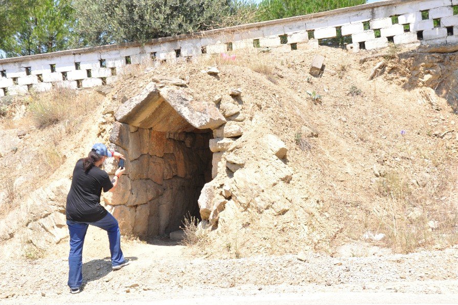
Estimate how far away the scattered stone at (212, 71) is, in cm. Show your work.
Opposite edges: (206, 71), (220, 71)
Physical size ≈ 27.3 cm
Size in pixels = 220 - 206 = 14 px
Focal length ≈ 410 px
Distance from the camera = focal length × physical size / size in pixels = 410 × 27.3 / 14 = 799.5 cm
